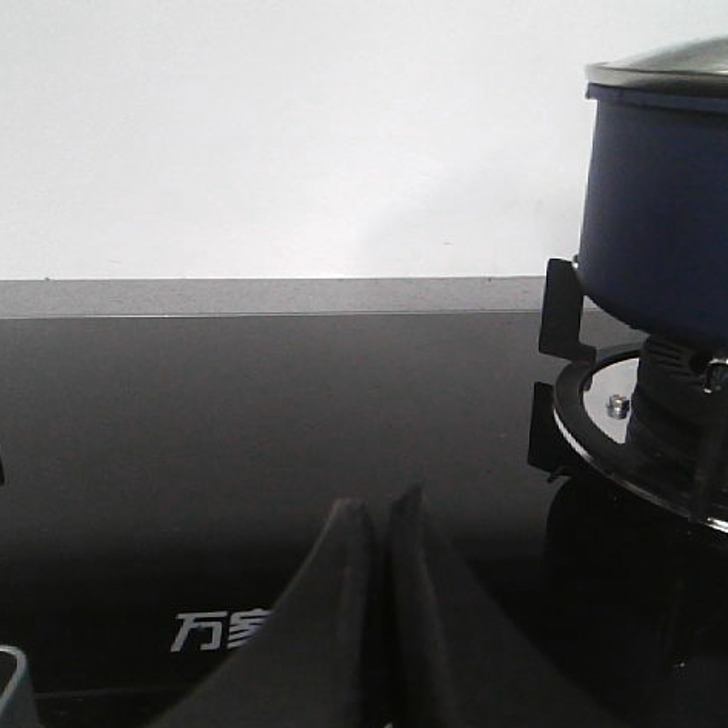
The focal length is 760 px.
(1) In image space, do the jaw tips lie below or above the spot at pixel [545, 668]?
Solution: Above.
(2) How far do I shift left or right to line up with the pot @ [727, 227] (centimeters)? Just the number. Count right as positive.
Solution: 11.4
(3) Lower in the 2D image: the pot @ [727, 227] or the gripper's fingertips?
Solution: The gripper's fingertips.
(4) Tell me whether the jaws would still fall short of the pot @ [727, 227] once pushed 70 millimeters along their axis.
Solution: Yes.
